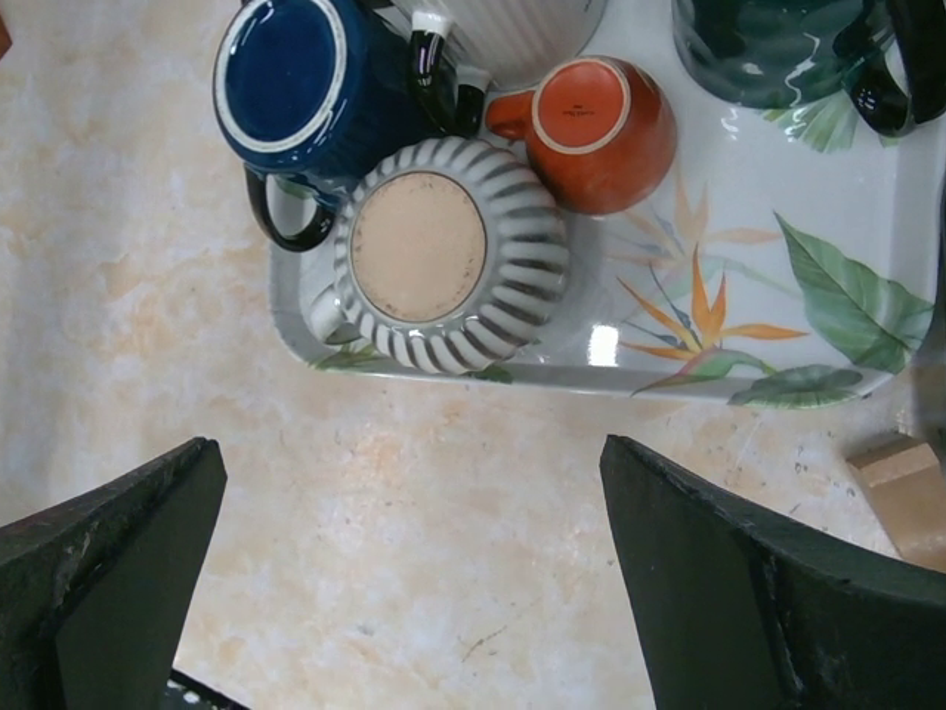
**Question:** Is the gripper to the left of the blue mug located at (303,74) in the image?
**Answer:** no

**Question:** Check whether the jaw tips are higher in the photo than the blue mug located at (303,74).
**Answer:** No.

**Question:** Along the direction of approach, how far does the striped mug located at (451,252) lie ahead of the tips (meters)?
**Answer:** Estimated 0.108 m.

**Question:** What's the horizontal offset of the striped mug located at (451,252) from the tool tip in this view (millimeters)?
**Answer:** 13 mm to the right, roughly.

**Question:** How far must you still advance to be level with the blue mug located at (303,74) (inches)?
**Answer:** Roughly 7.1 in ahead of the tips.

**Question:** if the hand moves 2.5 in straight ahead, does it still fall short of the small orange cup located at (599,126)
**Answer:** yes

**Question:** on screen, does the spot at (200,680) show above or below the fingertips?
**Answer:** In the photo, the spot at (200,680) is below the fingertips.

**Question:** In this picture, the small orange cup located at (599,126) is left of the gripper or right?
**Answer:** Should be right.

